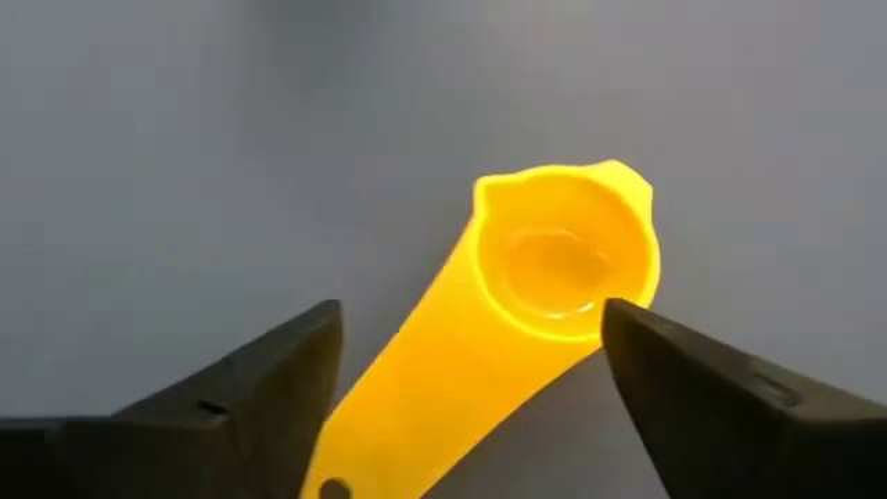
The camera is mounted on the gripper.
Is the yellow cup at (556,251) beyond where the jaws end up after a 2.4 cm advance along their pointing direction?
Yes
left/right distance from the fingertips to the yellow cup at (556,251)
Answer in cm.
2.4 cm right
